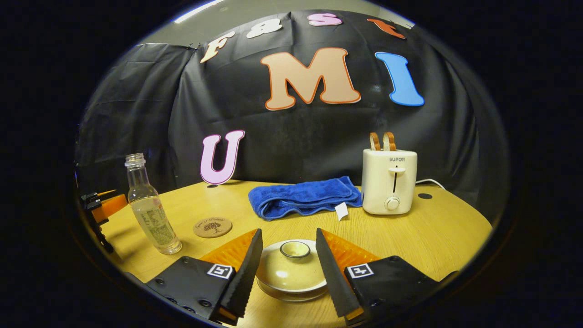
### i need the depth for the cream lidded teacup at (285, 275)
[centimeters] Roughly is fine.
about 11 cm

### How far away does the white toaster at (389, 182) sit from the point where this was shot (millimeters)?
about 307 mm

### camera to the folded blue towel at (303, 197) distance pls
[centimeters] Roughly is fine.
about 46 cm

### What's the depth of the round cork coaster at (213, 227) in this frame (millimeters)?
about 303 mm

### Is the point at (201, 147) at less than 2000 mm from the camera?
yep

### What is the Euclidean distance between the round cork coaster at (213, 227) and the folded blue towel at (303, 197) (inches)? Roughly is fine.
about 11 in

